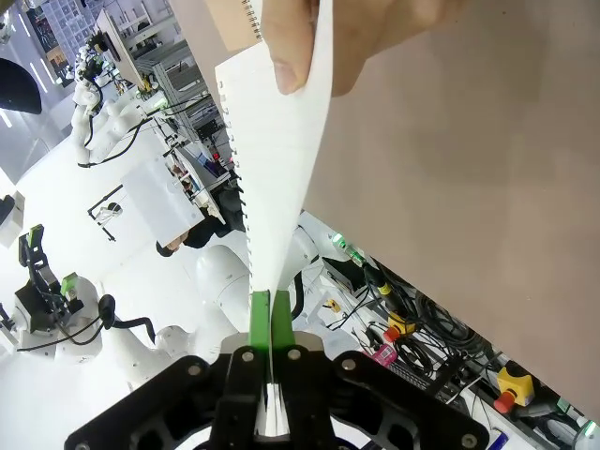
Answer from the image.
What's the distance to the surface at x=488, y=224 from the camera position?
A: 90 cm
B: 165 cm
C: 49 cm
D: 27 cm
D
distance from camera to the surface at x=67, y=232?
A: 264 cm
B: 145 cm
A
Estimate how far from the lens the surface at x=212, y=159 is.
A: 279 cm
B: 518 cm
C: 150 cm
A
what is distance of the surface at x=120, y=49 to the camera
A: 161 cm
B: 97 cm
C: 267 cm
A
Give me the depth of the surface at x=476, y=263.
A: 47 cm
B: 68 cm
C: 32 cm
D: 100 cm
C
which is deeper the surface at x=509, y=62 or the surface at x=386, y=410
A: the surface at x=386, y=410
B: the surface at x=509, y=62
B
